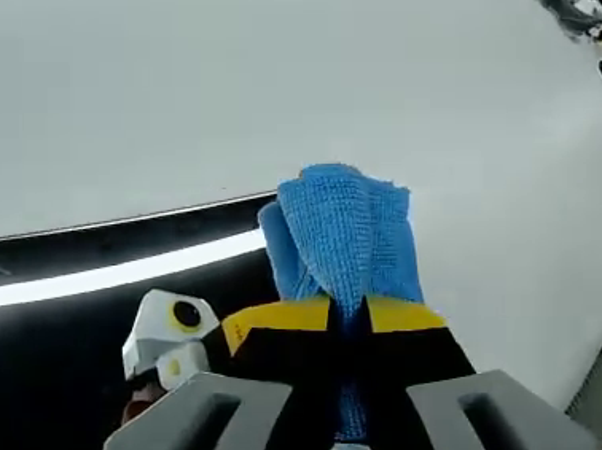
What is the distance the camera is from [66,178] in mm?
118

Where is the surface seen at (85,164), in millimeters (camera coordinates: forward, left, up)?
(123, 94, 21)

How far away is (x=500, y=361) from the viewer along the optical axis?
0.541 ft

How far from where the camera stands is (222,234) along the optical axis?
134 millimetres

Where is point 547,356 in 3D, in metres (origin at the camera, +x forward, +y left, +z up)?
(0.177, -0.164, -0.104)

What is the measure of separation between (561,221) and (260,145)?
249 mm

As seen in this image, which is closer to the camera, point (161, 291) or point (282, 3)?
point (161, 291)

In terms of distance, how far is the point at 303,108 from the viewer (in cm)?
16.8

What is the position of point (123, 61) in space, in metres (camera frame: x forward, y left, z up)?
(0.139, 0.093, 0.077)

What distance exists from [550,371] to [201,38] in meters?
0.31

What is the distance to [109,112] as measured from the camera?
0.13 m

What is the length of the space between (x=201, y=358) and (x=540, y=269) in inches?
8.74

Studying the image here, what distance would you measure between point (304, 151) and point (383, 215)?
0.05 metres

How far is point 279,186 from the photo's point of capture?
14.4cm

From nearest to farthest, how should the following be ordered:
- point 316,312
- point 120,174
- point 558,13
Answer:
point 316,312 < point 120,174 < point 558,13

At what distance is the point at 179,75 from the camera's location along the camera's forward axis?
14.9cm

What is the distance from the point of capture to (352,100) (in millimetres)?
181

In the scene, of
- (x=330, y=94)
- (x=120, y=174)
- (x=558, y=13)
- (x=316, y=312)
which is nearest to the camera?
(x=316, y=312)

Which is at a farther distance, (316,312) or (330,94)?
(330,94)

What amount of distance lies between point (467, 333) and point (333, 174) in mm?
116

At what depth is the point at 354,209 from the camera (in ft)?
0.43

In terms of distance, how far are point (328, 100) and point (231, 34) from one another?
0.225 ft

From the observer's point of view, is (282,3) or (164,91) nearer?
(164,91)
